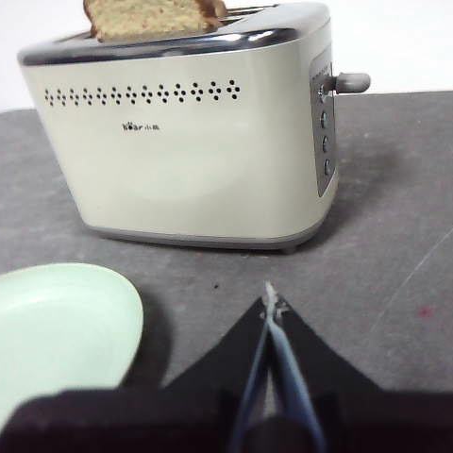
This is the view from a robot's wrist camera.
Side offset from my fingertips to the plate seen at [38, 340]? left: 16.3 centimeters
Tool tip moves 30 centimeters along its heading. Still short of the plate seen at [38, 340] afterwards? no
